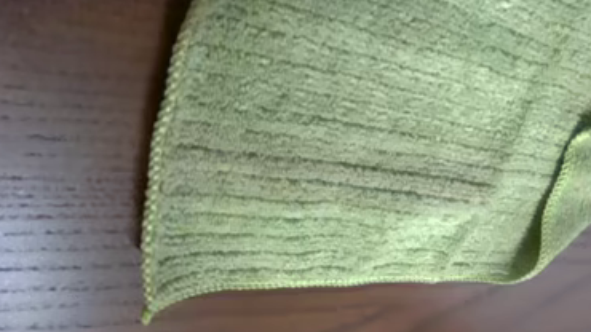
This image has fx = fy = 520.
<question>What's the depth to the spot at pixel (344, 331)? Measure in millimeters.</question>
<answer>236</answer>
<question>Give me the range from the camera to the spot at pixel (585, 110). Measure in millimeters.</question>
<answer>237</answer>
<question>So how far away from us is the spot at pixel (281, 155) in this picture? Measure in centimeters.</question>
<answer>17.0</answer>
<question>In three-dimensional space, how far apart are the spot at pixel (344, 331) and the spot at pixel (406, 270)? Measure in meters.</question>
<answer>0.040</answer>
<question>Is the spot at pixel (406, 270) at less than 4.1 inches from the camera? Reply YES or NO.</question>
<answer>NO</answer>
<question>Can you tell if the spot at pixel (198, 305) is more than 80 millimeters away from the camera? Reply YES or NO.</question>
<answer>YES</answer>
